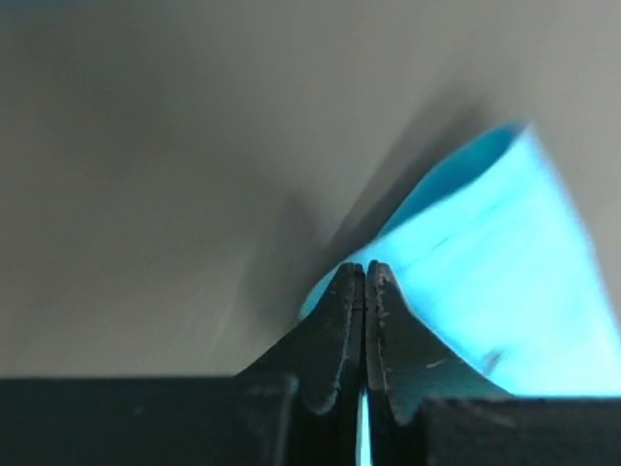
- closer: the surface at (241, 105) or the surface at (525, 93): the surface at (241, 105)
- line length the surface at (441, 17) to the surface at (558, 337): 0.115 m
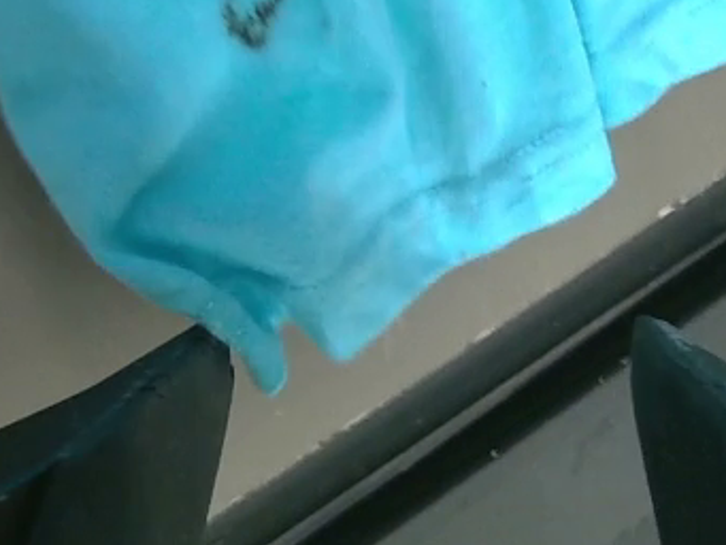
- closer: the surface at (507, 358) or the surface at (354, 299): the surface at (354, 299)
- line length the surface at (354, 299) to the surface at (99, 45): 0.069 m
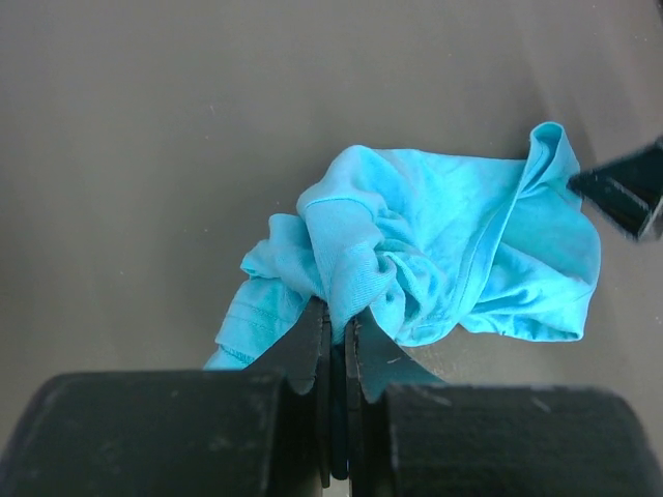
- closer: the surface at (550, 143) or the surface at (13, 187): the surface at (13, 187)
- line length the surface at (550, 143) to the surface at (202, 231): 0.293 m
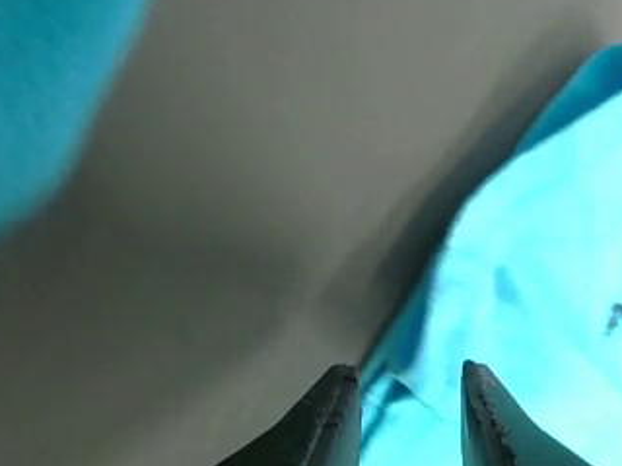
- line length the surface at (129, 443) to the surface at (185, 412): 0.012 m
